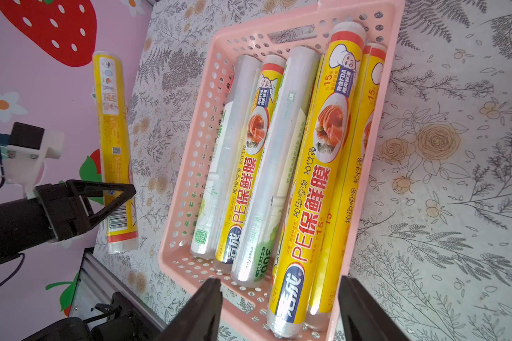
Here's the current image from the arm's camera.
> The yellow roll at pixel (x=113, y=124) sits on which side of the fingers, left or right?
left
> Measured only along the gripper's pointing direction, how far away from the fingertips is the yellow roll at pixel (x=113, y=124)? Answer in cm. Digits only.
25.1
